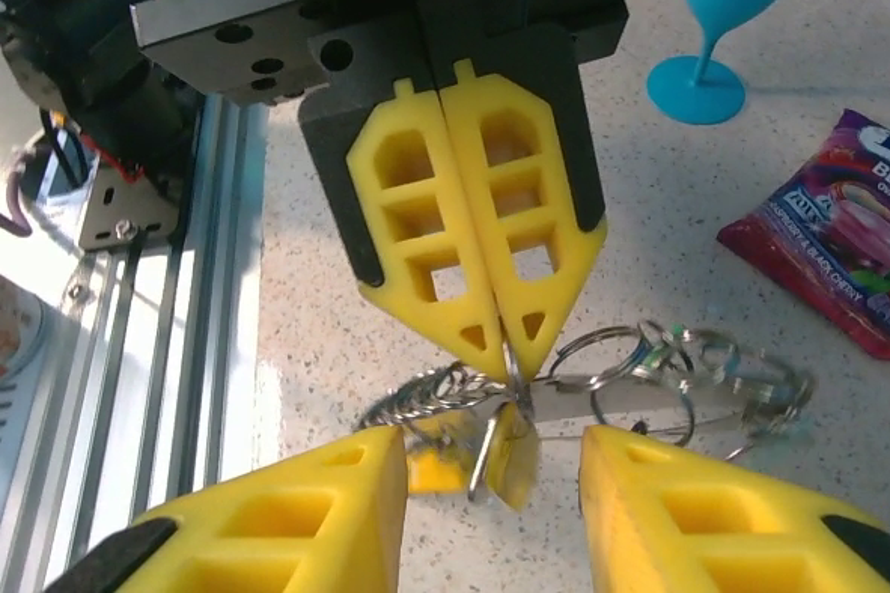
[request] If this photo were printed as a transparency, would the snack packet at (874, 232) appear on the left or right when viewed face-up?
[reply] right
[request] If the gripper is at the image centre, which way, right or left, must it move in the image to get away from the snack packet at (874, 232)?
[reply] left
